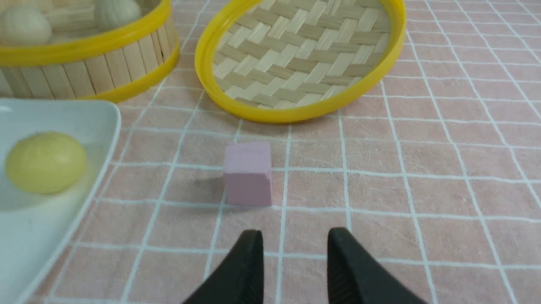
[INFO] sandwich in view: no
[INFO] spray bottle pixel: not visible
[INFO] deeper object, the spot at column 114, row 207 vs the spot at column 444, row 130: the spot at column 444, row 130
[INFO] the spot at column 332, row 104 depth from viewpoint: 34.8 cm
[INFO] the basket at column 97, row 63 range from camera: 36.6 cm
